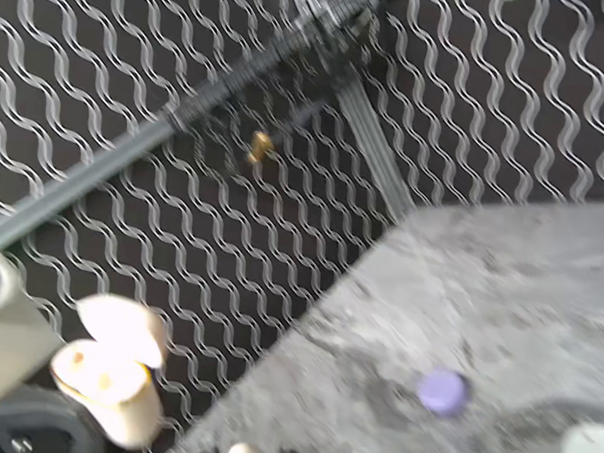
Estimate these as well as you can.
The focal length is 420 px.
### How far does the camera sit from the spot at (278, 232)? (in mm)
794 mm

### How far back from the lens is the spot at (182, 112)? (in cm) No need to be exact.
65 cm

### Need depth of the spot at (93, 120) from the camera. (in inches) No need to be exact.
23 in

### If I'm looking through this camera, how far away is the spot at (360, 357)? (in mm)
601 mm

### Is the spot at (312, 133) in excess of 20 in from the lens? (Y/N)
Y

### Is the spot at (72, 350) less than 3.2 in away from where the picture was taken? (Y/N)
N

